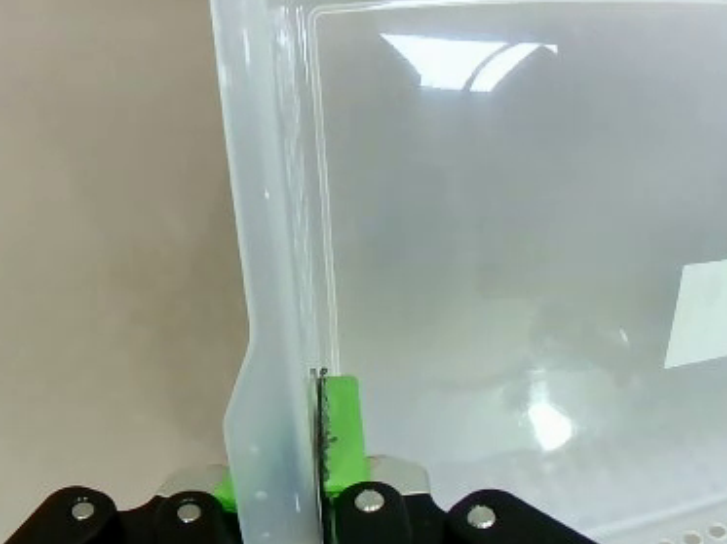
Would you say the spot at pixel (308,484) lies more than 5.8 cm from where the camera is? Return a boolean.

True

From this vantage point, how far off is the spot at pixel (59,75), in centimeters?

Approx. 15.9 cm

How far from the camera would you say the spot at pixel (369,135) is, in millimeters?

Approx. 171 mm

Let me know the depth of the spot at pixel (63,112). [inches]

Approx. 6.4 in

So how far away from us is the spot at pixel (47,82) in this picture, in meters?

Approx. 0.159 m

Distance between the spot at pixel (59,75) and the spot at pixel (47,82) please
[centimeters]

Approx. 0.4 cm

